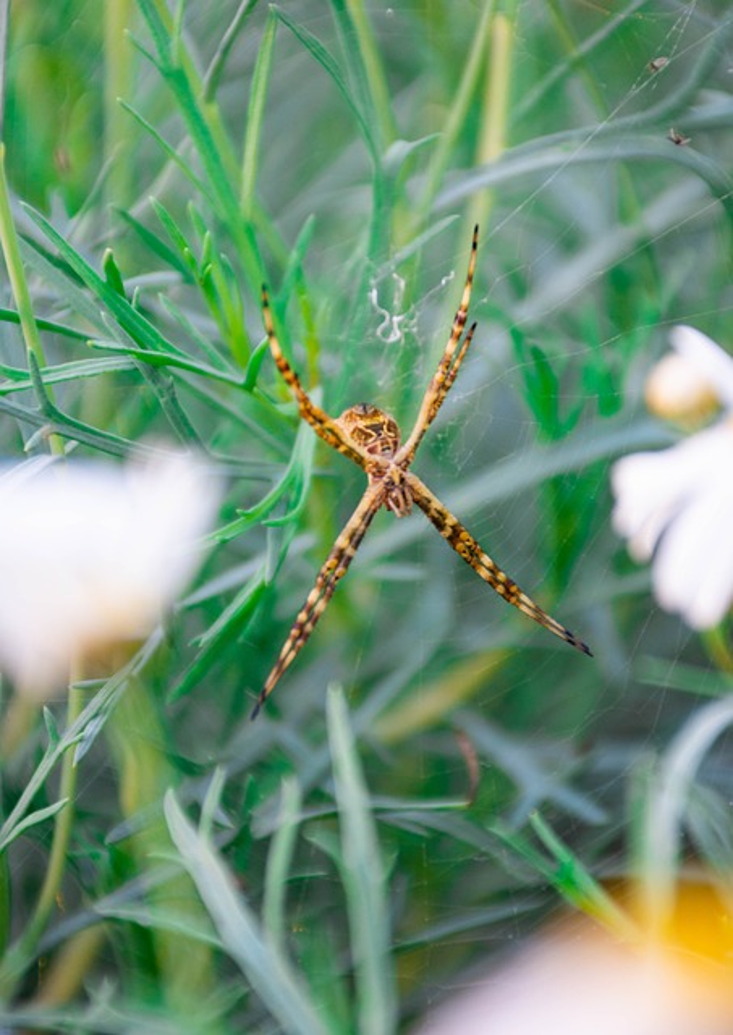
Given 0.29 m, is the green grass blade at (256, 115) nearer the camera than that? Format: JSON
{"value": true}
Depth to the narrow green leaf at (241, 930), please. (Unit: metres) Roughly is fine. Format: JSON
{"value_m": 0.17}
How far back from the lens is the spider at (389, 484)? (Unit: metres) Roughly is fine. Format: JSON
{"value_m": 0.20}
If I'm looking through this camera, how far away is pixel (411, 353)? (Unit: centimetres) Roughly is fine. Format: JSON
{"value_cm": 20}
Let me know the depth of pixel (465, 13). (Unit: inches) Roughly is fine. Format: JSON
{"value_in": 8}
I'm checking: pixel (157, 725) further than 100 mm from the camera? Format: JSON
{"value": true}
